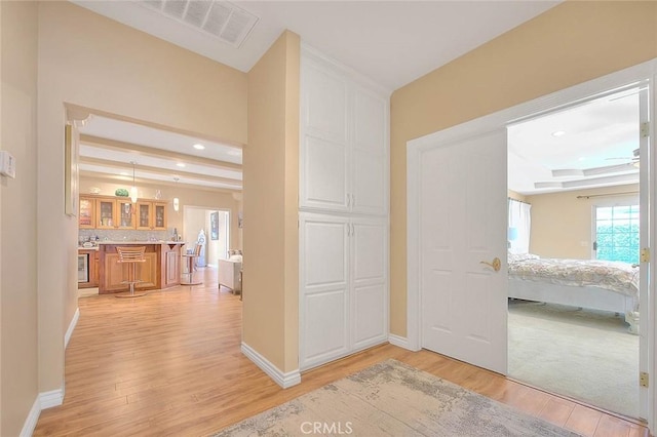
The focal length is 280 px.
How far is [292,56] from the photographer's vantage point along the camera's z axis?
240 centimetres

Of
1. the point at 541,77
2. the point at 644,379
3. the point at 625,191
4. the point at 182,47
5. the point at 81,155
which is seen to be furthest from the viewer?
the point at 625,191

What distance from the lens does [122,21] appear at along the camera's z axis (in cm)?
232

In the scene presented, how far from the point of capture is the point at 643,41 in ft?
5.82

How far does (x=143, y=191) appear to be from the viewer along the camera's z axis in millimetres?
8109

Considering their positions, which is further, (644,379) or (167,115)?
(167,115)

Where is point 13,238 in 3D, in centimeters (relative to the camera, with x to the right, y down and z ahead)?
(-173, 11, 155)

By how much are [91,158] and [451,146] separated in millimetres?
6962

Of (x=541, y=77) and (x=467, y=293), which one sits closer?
(x=541, y=77)

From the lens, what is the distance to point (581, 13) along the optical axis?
2.00 meters

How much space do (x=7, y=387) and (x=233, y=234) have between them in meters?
8.81

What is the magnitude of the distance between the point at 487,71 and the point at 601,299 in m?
3.95

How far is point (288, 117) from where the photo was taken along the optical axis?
94.0 inches

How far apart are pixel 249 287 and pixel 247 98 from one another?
1990mm

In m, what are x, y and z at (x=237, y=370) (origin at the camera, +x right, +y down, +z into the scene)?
(-0.83, 1.39, 2.56)

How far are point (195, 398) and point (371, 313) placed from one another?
1789 mm

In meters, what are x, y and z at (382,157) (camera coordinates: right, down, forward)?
(0.63, -0.71, 3.28)

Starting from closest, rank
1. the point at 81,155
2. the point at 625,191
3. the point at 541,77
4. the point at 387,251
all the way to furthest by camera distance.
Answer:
1. the point at 541,77
2. the point at 387,251
3. the point at 81,155
4. the point at 625,191

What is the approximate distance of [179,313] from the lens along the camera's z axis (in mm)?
4547

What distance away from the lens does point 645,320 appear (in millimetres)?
1797

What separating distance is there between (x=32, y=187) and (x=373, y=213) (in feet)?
9.14

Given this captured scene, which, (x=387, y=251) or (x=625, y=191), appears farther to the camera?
(x=625, y=191)

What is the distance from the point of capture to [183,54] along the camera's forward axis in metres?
2.63
